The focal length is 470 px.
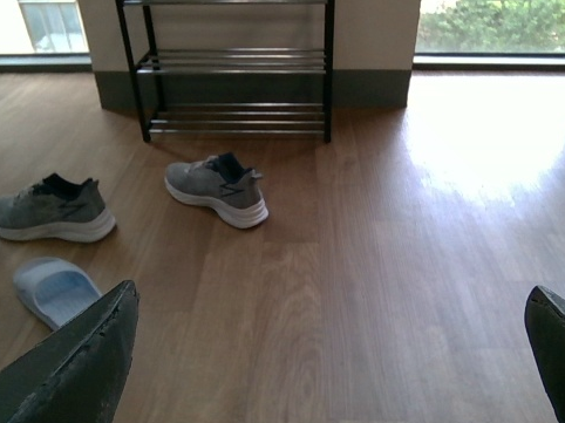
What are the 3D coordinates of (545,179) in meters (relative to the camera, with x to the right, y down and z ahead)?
(0.612, -0.074, 1.061)

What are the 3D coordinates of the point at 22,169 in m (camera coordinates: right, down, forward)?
(-0.640, -0.105, 1.158)

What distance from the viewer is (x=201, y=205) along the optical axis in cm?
101.1

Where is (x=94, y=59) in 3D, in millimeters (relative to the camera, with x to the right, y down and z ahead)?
(-536, -435, 1322)

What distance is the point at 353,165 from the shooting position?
3.739 ft

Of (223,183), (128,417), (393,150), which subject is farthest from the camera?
(393,150)

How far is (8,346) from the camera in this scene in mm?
724

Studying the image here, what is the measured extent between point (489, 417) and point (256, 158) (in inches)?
30.57

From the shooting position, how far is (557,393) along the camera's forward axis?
0.290ft

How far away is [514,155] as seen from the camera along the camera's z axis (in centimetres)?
116.2

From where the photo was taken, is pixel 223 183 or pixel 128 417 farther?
pixel 223 183

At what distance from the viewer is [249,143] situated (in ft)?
4.10

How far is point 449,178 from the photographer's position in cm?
107.7

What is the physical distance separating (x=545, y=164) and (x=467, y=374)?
690 millimetres

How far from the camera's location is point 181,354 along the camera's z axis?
0.71 m

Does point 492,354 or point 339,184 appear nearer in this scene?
point 492,354

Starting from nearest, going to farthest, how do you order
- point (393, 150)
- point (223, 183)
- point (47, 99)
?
1. point (223, 183)
2. point (393, 150)
3. point (47, 99)

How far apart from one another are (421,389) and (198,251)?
0.46m

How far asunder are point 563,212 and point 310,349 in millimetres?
636

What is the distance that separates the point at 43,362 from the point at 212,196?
0.90 meters

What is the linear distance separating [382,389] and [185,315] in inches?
12.85

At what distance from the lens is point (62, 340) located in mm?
80
